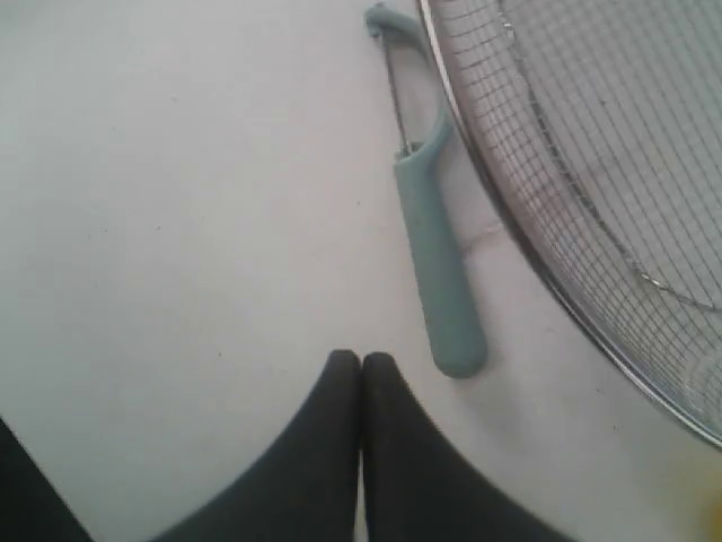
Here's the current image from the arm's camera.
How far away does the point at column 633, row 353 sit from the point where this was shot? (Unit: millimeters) Looks like 187 millimeters.
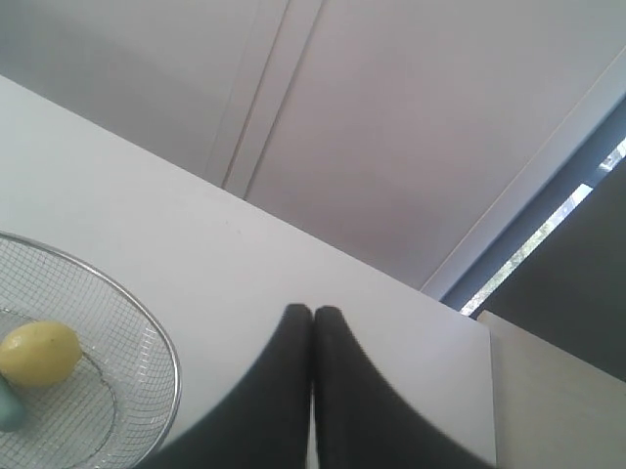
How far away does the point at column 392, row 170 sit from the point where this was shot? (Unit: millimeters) Looks like 1111 millimeters.
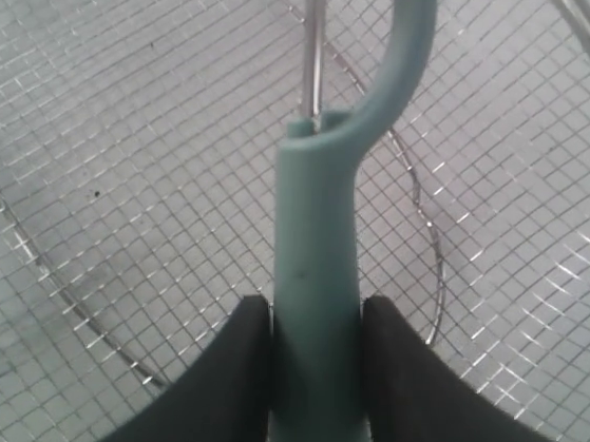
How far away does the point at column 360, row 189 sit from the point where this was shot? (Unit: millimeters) Looks like 193 millimeters.
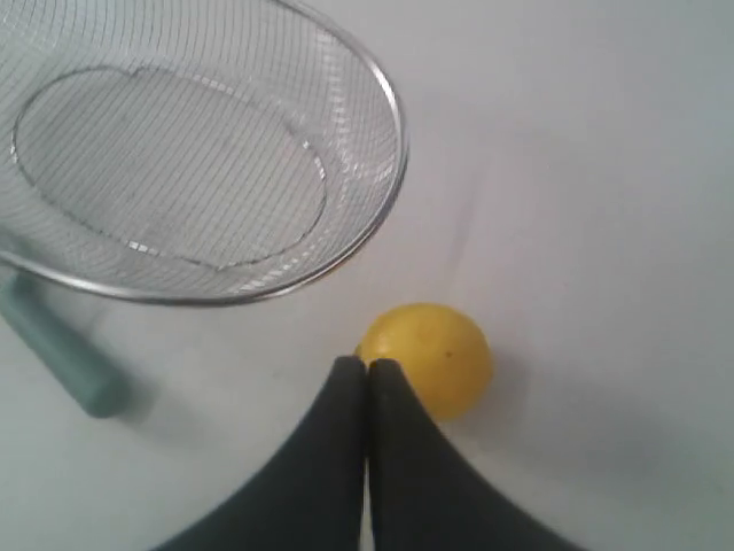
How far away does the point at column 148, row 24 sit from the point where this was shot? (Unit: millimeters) Looks like 391 millimeters.
